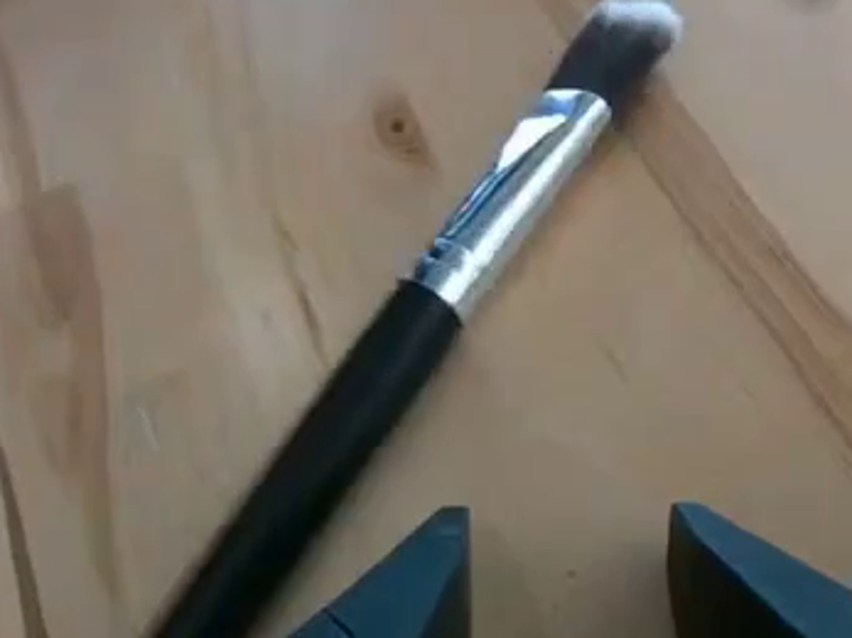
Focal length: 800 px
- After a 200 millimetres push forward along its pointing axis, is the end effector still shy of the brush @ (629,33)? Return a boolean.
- False
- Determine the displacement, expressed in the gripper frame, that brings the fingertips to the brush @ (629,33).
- Right by 12 millimetres, then up by 69 millimetres, then forward by 68 millimetres
